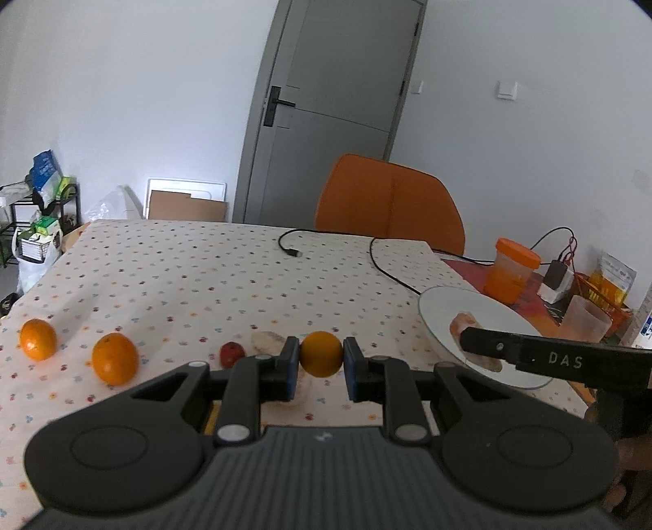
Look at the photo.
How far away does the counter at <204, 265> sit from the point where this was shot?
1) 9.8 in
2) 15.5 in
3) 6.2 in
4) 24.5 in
2)

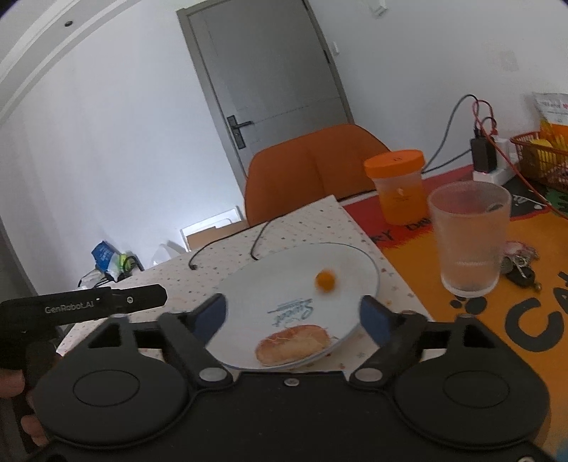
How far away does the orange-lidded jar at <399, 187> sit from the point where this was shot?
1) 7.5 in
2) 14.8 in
2)

